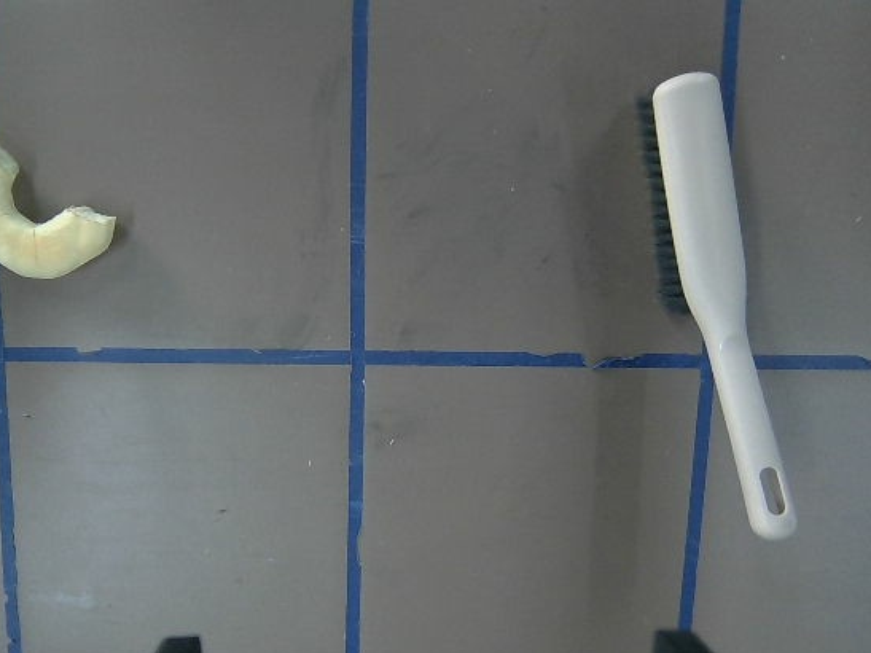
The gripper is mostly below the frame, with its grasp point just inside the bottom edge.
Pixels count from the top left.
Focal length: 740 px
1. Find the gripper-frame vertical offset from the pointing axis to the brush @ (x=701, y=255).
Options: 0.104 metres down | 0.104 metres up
0.104 metres up
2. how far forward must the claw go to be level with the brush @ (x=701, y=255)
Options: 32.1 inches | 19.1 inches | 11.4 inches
11.4 inches
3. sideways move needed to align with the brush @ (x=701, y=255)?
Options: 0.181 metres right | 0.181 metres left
0.181 metres right
